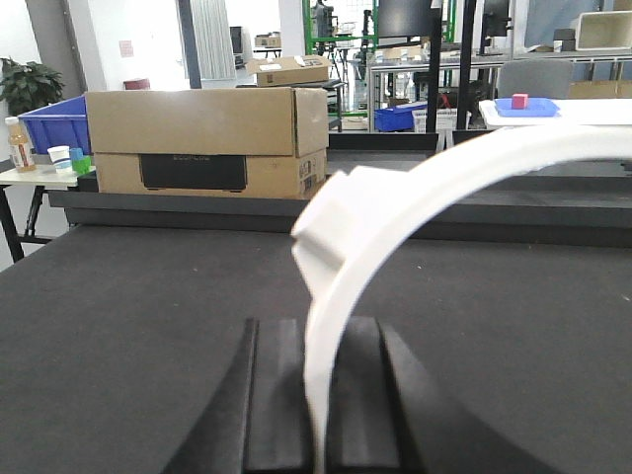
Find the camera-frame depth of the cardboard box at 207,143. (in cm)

100.8 cm

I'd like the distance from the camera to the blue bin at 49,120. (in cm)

176.4 cm

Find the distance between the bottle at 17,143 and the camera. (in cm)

170.0 cm

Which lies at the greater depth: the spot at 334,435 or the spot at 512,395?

The spot at 512,395

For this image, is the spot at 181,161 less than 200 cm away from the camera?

Yes

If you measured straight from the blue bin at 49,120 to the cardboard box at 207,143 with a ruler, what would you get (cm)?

106.7 cm

